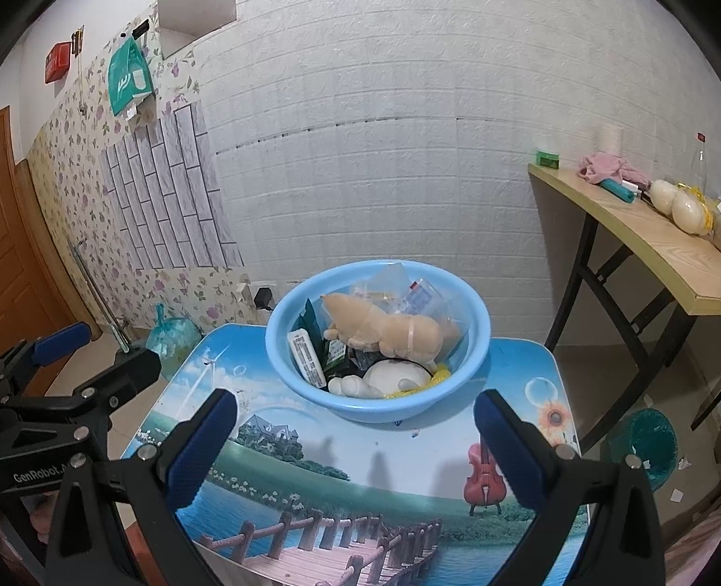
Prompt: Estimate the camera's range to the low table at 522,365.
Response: 13.7 in

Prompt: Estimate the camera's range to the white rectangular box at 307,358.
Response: 11.7 in

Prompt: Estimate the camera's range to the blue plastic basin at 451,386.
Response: 9.0 in

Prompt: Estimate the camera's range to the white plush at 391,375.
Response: 10.8 in

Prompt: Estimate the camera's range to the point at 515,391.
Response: 12.4 in

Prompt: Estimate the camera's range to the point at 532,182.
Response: 24.8 in

